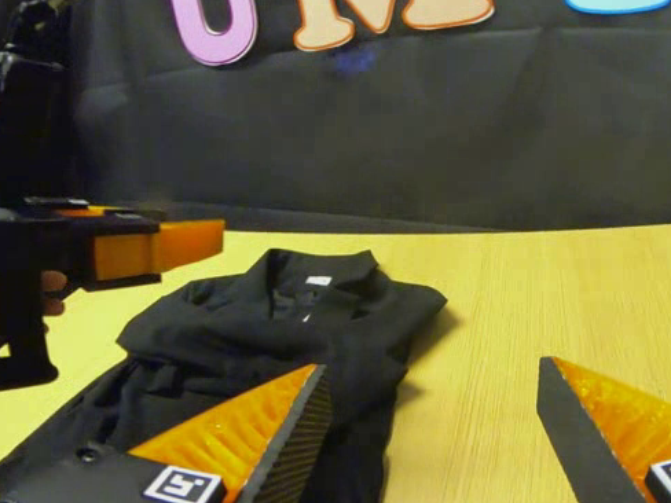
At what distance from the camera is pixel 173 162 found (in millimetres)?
1060

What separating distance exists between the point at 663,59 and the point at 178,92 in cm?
96.7

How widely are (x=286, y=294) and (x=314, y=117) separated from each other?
402mm

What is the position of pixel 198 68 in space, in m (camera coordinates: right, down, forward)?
(-0.313, -0.438, 0.883)

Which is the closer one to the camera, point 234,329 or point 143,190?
point 234,329

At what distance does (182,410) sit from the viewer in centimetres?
42.4

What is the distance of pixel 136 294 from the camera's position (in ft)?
2.26

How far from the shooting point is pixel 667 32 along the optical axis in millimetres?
445

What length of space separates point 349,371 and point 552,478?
0.21m

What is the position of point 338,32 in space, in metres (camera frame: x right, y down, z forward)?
(-0.007, -0.423, 0.696)

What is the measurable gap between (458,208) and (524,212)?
0.385ft

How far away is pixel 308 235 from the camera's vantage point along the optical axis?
0.79 meters

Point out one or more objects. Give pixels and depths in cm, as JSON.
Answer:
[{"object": "table", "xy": [645, 336], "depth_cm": 37.9}, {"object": "garment", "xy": [274, 336], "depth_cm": 45.6}]

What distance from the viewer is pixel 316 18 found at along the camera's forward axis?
2.293ft

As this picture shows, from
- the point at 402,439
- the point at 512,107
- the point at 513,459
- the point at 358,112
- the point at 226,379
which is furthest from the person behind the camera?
the point at 358,112

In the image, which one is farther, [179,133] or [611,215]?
[179,133]

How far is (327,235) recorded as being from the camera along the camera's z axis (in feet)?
2.55

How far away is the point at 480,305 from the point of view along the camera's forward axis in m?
0.51
